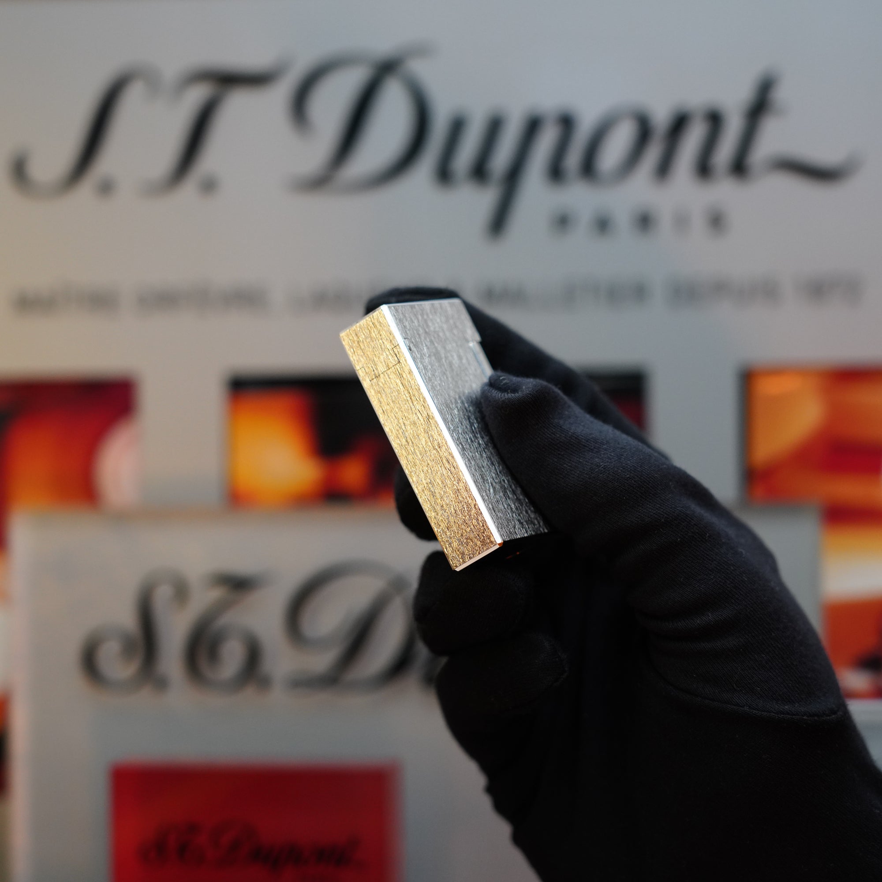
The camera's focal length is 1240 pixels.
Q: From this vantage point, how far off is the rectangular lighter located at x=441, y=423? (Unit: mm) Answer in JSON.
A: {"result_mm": 247}
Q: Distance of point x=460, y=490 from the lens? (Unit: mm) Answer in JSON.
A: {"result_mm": 245}
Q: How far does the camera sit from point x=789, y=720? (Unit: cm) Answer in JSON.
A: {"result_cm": 25.9}
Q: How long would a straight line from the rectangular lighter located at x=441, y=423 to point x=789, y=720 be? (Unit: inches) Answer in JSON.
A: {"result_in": 3.8}
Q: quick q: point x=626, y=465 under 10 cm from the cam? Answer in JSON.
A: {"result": false}
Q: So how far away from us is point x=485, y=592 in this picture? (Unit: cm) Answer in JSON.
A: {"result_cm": 26.2}
